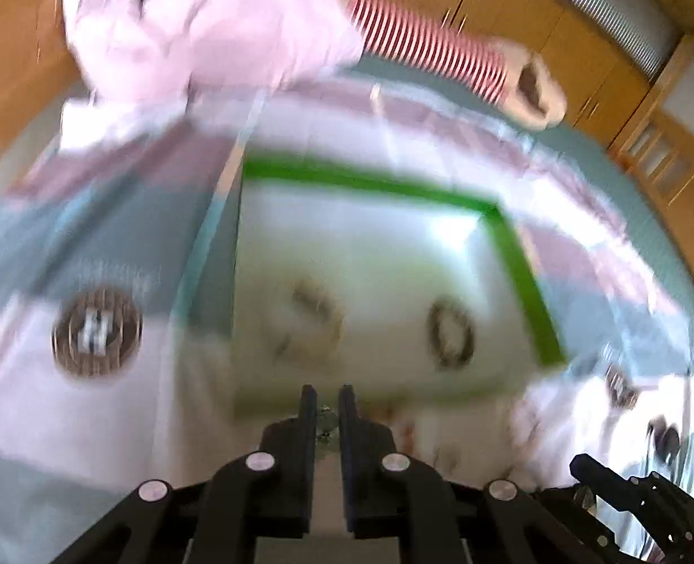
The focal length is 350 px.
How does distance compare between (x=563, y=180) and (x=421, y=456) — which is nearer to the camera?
(x=421, y=456)

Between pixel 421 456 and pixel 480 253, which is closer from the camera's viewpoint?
pixel 421 456

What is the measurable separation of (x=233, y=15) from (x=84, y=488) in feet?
1.98

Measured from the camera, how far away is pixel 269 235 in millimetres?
316

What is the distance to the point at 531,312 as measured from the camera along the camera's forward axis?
300 mm

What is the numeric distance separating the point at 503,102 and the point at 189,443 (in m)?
1.06

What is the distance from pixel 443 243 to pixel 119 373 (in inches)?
13.60

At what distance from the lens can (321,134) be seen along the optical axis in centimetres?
45.1

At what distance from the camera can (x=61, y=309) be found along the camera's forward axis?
212 millimetres

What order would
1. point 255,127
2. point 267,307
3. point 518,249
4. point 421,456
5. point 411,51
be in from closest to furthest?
point 421,456, point 267,307, point 518,249, point 255,127, point 411,51

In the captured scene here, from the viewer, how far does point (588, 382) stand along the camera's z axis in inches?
13.48

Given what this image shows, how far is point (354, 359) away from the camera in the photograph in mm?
271

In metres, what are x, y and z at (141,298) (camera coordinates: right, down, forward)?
(-0.163, 0.011, 0.242)

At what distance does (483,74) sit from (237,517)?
1108 millimetres

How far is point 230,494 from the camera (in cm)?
6.2

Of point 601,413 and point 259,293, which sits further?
point 601,413

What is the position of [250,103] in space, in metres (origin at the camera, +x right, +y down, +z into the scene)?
(-0.137, -0.266, 0.451)

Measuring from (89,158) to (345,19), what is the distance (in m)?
0.54

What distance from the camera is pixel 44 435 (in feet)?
0.51

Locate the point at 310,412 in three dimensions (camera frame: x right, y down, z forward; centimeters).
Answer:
(-1.1, 4.0, 10.1)

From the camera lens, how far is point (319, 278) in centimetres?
30.6

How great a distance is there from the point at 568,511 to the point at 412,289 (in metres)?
0.24

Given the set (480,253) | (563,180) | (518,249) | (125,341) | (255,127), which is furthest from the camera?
(563,180)
